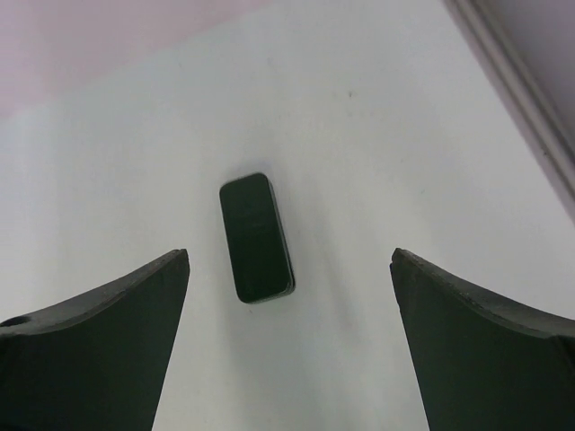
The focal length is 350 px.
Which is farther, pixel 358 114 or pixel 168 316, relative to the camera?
pixel 358 114

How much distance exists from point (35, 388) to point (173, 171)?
0.493 meters

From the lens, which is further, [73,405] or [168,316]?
[168,316]

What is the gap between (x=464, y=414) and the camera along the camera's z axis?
0.088m

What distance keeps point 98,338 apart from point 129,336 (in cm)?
1.6

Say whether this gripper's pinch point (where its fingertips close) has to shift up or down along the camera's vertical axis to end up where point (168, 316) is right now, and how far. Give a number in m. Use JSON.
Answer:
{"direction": "down", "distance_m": 0.019}

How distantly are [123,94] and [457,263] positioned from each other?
583 millimetres

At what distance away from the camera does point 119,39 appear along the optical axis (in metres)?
0.593

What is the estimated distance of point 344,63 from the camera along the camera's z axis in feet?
1.671

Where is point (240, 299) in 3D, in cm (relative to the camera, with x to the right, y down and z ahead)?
(-6.2, 9.8, 42.2)

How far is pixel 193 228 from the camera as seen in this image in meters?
0.489

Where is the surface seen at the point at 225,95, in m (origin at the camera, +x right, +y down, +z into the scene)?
(-0.102, -0.190, 0.544)

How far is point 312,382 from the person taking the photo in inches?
15.60

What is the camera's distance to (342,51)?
1.693 ft

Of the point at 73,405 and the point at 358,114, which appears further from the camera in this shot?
the point at 358,114

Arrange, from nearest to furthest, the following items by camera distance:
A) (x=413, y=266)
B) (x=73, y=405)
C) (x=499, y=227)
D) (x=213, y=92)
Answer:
(x=73, y=405) < (x=413, y=266) < (x=499, y=227) < (x=213, y=92)

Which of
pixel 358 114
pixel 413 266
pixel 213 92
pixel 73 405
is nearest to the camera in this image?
pixel 73 405

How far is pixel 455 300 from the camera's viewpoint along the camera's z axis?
9.2 centimetres

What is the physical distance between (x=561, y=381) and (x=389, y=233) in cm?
37.3

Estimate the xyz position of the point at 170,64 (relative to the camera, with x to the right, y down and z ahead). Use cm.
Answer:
(-20.7, -26.2, 59.5)

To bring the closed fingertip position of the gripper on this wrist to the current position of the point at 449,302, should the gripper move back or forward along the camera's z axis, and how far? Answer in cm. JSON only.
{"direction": "back", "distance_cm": 5.4}

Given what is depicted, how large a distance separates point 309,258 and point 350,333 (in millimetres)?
101

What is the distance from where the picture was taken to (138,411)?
0.103 metres

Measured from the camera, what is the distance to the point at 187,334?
448 millimetres

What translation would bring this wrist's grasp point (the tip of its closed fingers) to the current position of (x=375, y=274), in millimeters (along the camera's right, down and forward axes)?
(100, 49, 263)

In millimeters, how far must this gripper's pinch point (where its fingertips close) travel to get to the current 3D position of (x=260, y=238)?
288

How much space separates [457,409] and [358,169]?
38.4cm
